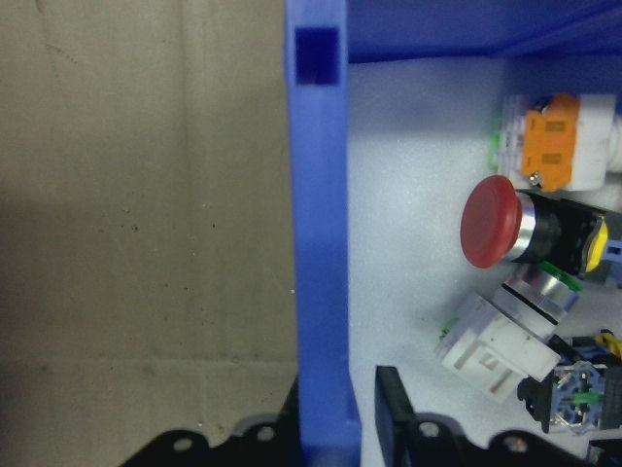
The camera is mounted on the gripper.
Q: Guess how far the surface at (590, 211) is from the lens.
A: 16.4 cm
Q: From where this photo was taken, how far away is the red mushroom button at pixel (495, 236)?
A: 16.7 cm
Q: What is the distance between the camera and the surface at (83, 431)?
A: 26.2 cm
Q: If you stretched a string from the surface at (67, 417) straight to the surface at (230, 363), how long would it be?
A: 10.2 cm
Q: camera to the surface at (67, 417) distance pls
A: 25.9 cm
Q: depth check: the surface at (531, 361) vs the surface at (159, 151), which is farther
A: the surface at (159, 151)
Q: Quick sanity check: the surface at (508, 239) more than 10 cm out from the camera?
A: yep
